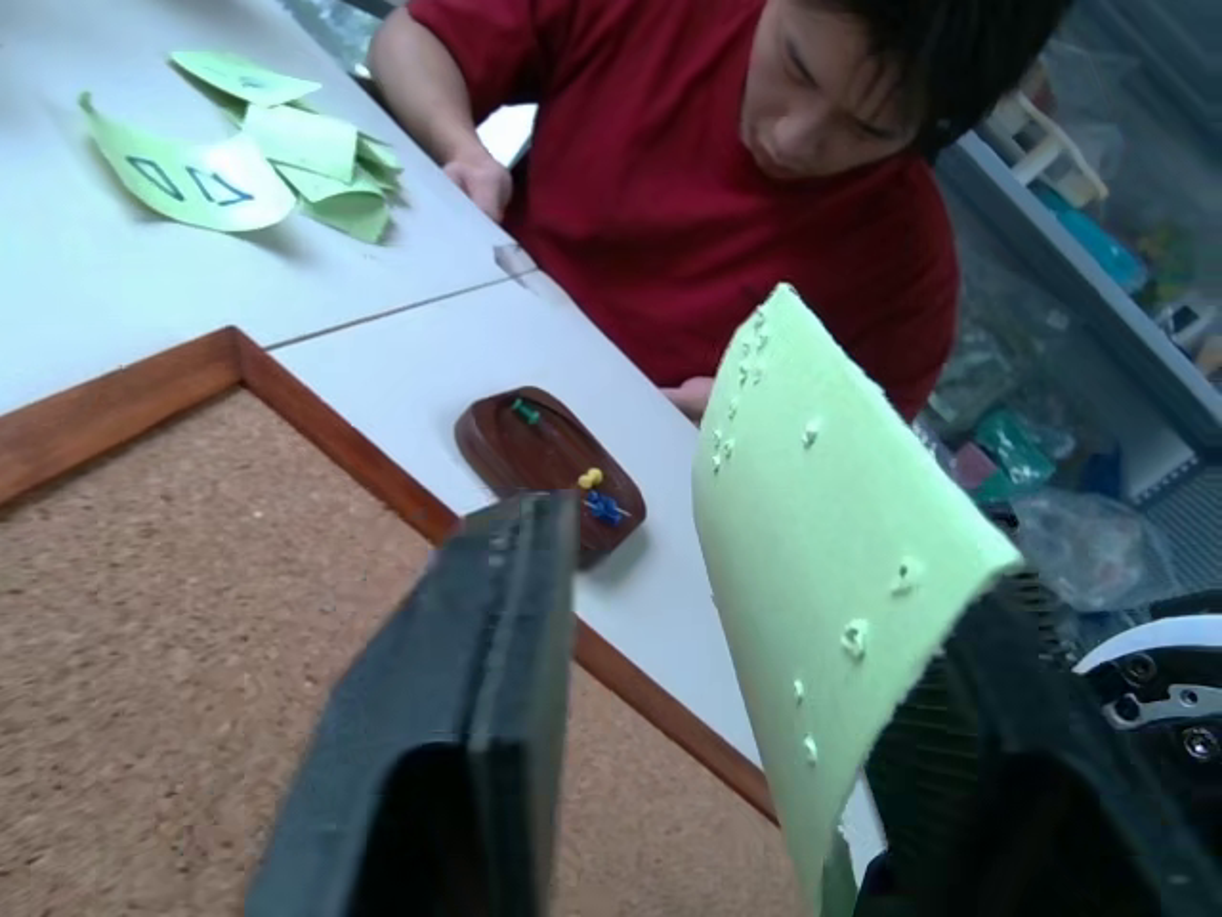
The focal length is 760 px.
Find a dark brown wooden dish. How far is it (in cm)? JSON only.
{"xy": [548, 474], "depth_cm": 33.6}
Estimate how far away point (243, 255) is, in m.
0.316
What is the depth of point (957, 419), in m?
1.264
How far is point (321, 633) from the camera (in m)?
0.189
